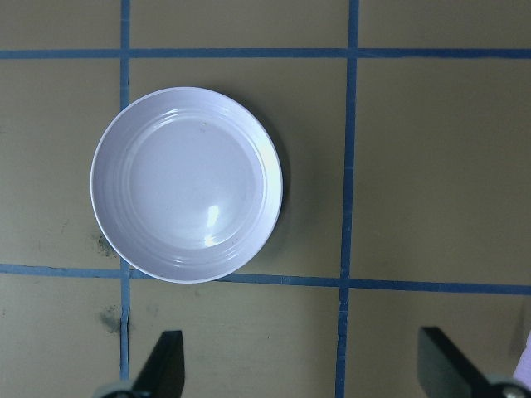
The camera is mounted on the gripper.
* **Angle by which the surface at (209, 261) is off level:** 37°
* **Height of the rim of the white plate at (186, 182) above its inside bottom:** 2.2 cm
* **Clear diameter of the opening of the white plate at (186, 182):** 19.1 cm
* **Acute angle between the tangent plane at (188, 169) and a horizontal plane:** 1°
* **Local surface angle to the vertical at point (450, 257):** 90°
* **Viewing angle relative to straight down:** 7°
